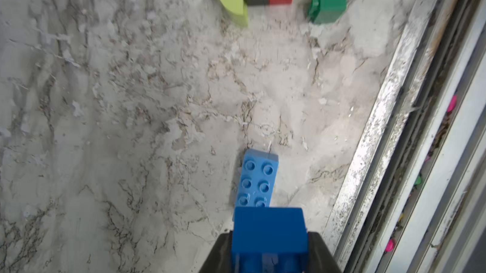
Query: Horizontal and vertical move so the jaws point at the dark blue square brick near (268, 223)? Tell me briefly.
Result: About 2 mm right and 17 mm up.
Query: How far off is the light blue long brick near (257, 180) from whoever took this picture? Answer in a sentence.
Result: Its depth is about 184 mm.
Query: Work out how far left or right the light blue long brick near (257, 180) is from the claw. Tell me briefly.
Result: 6 mm left or so.
Query: Estimate depth: the dark blue square brick near (268, 223). Answer in a sentence.
Result: It's roughly 83 mm from the lens.
